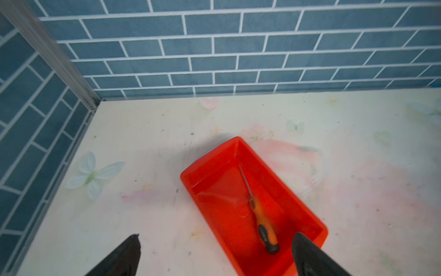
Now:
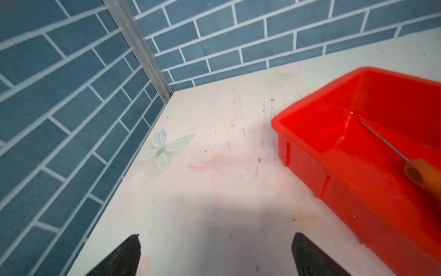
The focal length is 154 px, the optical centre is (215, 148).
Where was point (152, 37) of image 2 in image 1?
[67, 43]
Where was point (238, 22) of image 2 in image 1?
[166, 54]
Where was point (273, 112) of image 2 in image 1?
[191, 147]
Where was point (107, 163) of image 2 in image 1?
[22, 193]
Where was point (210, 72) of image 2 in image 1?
[141, 86]
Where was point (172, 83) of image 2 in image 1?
[97, 89]
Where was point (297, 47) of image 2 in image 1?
[216, 83]
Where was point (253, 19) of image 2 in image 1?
[179, 55]
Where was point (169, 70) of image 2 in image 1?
[93, 77]
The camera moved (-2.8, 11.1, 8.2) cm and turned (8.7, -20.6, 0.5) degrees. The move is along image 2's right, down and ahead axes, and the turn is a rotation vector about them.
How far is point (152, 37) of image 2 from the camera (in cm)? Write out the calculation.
Same point in image 1: (67, 43)
Lens distortion: small, but non-square pixels can throw off triangulation
Depth by eye ≈ 40.9 cm
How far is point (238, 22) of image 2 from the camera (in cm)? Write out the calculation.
Same point in image 1: (166, 54)
Lens distortion: small, but non-square pixels can throw off triangulation
Depth by eye ≈ 34.9 cm
